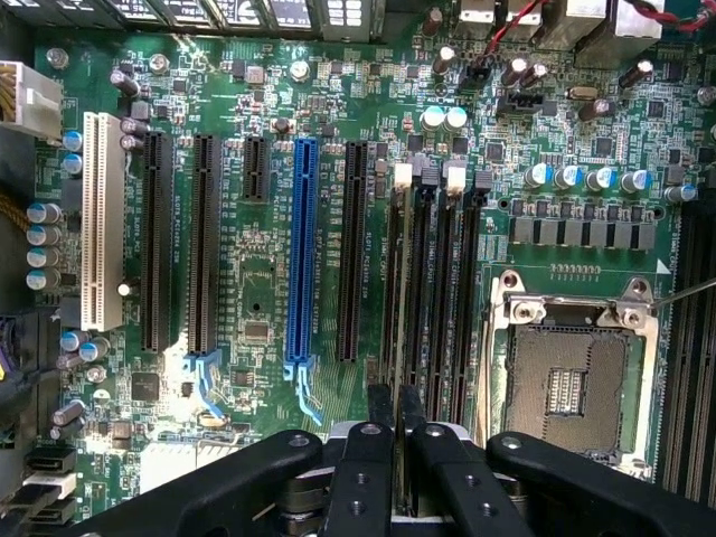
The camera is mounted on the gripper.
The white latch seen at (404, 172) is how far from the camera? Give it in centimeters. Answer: Approximately 16.6 cm.
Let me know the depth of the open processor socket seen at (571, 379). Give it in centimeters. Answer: Roughly 18.9 cm.
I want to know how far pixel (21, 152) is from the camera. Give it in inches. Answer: It's about 7.0 in away.
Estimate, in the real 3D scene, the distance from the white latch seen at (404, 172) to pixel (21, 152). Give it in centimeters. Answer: Somewhere around 15.6 cm.
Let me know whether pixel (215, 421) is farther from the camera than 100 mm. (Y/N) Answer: Y
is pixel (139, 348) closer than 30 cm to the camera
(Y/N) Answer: Y
